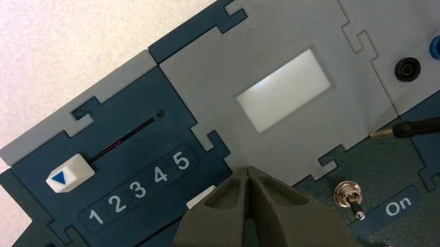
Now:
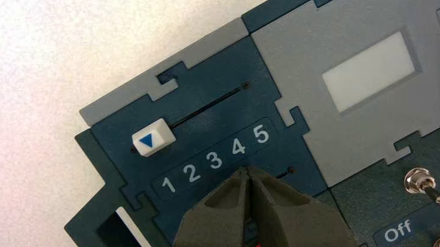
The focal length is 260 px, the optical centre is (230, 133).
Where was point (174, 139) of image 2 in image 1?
[92, 173]
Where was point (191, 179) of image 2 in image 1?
[118, 210]
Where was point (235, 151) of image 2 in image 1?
[157, 179]
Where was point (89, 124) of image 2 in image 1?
[9, 164]
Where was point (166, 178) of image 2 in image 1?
[92, 211]
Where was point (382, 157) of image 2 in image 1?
[308, 173]
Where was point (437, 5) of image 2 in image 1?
[341, 21]
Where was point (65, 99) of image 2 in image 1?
[13, 132]
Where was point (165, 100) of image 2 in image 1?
[83, 135]
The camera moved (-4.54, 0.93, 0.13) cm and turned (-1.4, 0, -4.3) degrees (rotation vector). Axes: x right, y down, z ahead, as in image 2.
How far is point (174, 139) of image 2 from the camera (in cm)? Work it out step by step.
Match in image 1: (92, 173)
Lens distortion: small
Corrected for the turn = (92, 173) rotated by (1.4, 0, 4.3) degrees = (90, 156)
Parallax in x = 90 - 174 = -84 px
Pixels from centre = 90 - 230 = -140 px
Depth = (focal length * move right - pixels from centre * move ahead) / parallax = (260 * (-4.54) - (-140) * 0.13) / (-84) = (-1180.4 - (-18.2)) / (-84) = -1162.2 / (-84) = 13.8 cm
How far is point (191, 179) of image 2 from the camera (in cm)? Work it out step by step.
Match in image 1: (118, 210)
Lens distortion: small
Corrected for the turn = (118, 210) rotated by (1.4, 0, 4.3) degrees = (114, 195)
Parallax in x = 114 - 191 = -77 px
Pixels from centre = 114 - 230 = -116 px
Depth = (focal length * move right - pixels from centre * move ahead) / parallax = (260 * (-4.54) - (-116) * 0.13) / (-77) = (-1180.4 - (-15.08)) / (-77) = -1165.32 / (-77) = 15.1 cm
